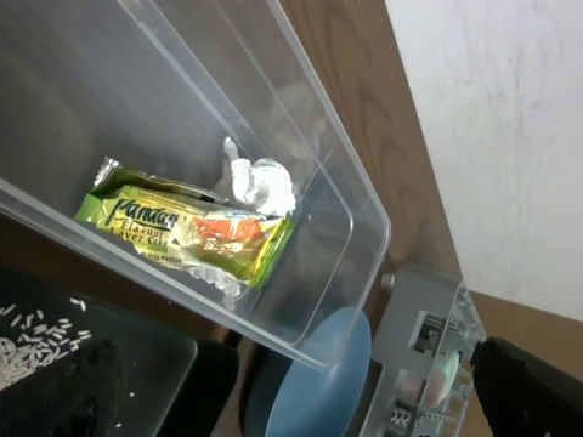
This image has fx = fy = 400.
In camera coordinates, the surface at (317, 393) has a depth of 49.6 cm.
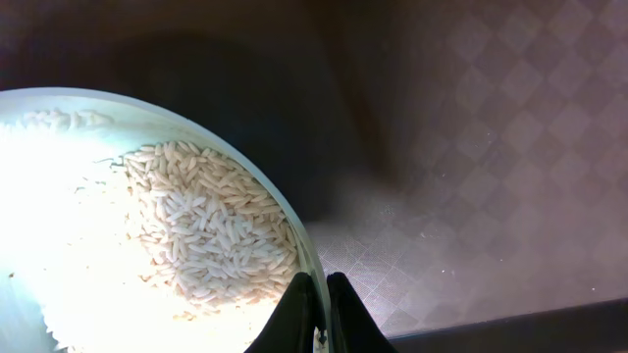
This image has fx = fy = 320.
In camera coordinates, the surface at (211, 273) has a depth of 10.4 cm.
